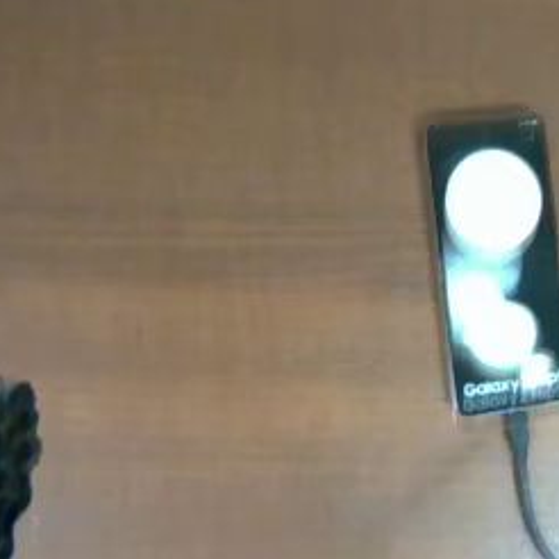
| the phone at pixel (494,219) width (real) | 69mm |
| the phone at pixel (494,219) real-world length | 165mm |
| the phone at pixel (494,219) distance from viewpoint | 416mm |
